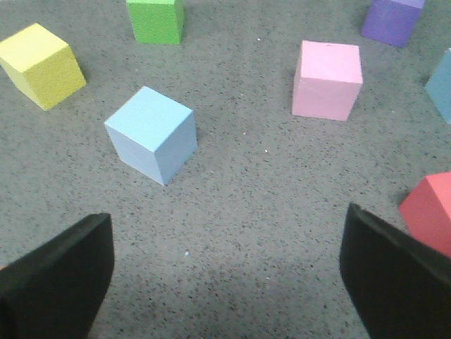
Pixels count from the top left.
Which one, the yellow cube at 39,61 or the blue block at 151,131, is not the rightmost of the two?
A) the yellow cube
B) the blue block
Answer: A)
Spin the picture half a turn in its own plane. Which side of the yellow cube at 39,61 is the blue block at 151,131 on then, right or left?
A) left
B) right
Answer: A)
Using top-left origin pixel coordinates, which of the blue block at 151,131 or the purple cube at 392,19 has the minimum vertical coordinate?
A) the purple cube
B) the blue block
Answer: A)
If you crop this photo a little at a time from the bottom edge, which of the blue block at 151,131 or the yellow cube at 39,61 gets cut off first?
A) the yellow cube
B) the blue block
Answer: B)
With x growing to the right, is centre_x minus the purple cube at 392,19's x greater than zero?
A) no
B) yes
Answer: A)
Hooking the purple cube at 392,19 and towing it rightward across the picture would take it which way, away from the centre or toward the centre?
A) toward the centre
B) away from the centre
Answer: B)
